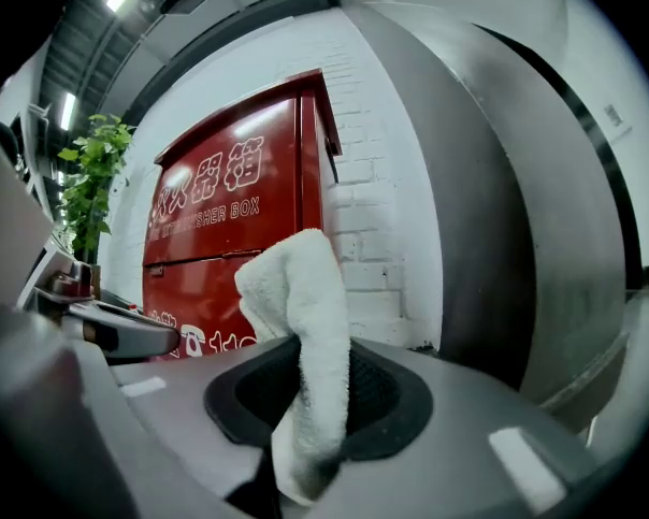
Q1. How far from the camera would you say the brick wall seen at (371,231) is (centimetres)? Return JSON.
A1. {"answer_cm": 35.8}

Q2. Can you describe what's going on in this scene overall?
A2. A wide, fisheye-style view shows a soft white cloth held at the gripper in the foreground, with a glossy red cabinet against a white-painted brick wall behind it. A leafy plant and bright ceiling lights are visible on the left, and a large curved grey surface fills much of the right side.

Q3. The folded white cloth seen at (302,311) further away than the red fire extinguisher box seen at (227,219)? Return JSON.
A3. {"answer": false}

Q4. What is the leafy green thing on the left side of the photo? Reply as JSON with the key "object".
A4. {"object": "plant"}

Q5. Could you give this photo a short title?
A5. White Cloth Before a Red Cabinet

